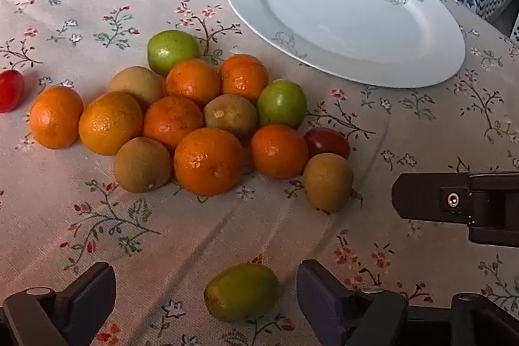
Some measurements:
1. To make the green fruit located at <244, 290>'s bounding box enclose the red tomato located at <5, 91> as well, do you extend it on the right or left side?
Left.
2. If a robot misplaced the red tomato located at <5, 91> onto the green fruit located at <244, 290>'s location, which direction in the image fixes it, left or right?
Left.
